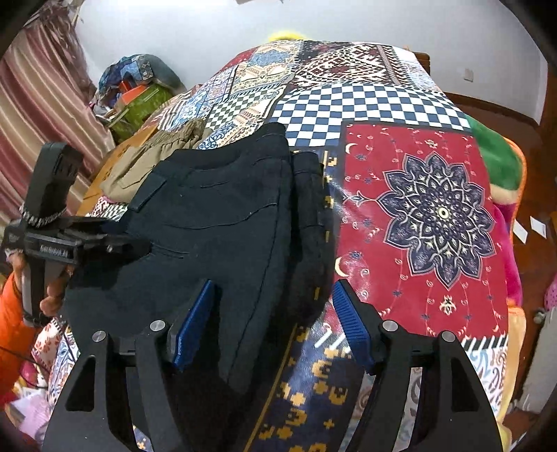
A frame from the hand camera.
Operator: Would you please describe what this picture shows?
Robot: A black gripper reaches in from the left to a dark piece of clothing on a bed with a colourful patterned cover, with more clothes lying further back.
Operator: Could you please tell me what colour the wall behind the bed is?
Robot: The wall behind the bed is white.
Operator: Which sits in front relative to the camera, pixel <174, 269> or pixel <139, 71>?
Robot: Pixel <174, 269>.
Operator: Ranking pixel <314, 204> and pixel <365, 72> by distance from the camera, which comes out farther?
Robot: Pixel <365, 72>.
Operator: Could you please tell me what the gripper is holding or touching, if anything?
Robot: A dark garment
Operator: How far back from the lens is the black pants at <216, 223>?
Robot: 15.1 centimetres.
